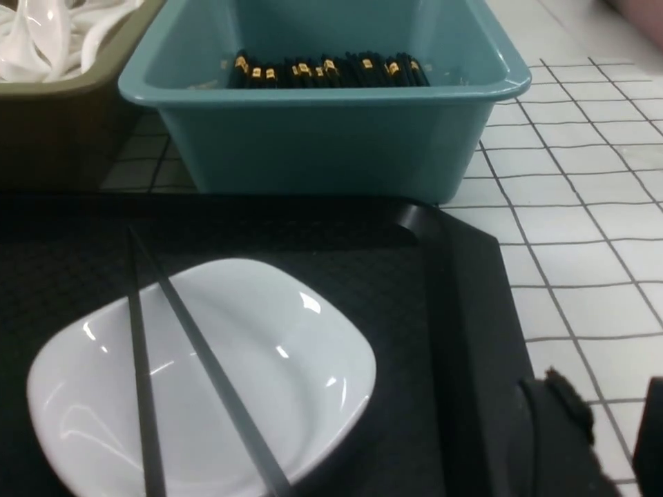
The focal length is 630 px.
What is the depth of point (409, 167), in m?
0.39
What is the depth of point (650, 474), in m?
0.11
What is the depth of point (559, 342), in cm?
31.7
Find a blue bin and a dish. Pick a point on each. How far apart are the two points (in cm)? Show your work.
Blue bin: pixel (351, 140), depth ≈ 36.6 cm
Dish: pixel (295, 356), depth ≈ 28.2 cm
Offset across the image ≈ 11.6 cm
Depth offset = 36.6 - 28.2 = 8.4 cm
Distance = √(offset across the image² + depth offset²) = √(11.6² + 8.4²) = 14.3 cm
